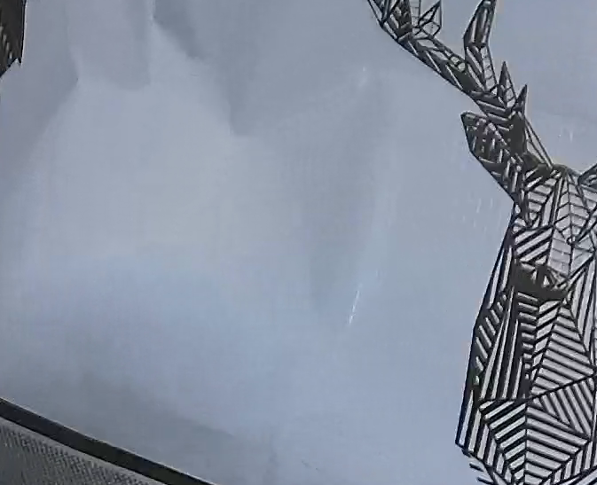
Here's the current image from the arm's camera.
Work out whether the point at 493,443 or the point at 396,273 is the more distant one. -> The farther one is the point at 396,273.
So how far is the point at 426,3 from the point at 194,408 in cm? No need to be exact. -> 16 cm
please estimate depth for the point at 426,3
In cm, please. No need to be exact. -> The depth is 22 cm.
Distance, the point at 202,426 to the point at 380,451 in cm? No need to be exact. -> 5 cm
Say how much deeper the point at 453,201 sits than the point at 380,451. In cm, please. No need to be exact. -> Looks like 4 cm.
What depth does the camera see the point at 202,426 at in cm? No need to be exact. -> It's about 18 cm away.
